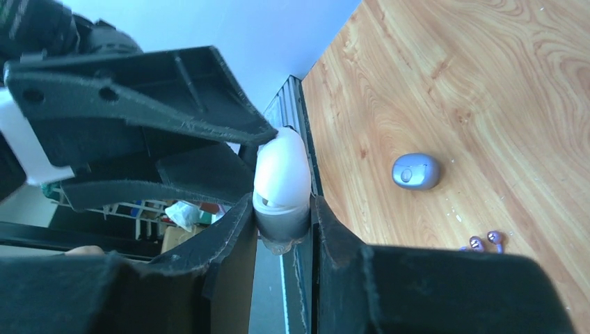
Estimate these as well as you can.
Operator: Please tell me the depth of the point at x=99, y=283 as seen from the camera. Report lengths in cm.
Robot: 3.5 centimetres
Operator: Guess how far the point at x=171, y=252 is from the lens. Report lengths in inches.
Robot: 3.1 inches
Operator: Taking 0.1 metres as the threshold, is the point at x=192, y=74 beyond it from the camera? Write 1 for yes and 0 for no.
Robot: 1
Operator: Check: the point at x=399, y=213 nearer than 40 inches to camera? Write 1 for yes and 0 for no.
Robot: 1
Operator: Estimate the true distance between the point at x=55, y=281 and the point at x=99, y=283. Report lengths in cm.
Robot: 0.4 centimetres
